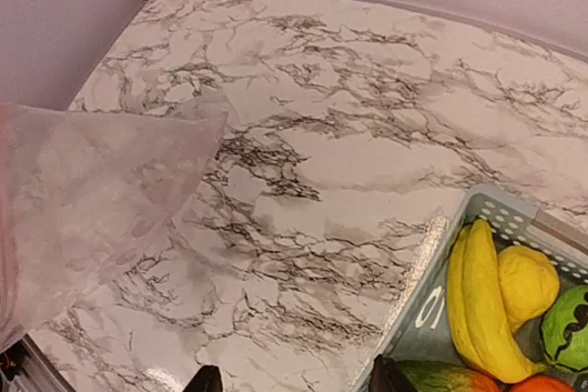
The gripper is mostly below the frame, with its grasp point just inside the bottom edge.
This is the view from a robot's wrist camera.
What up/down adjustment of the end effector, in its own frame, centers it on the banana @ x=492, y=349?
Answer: down: 0.144 m
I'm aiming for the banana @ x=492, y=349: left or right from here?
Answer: right
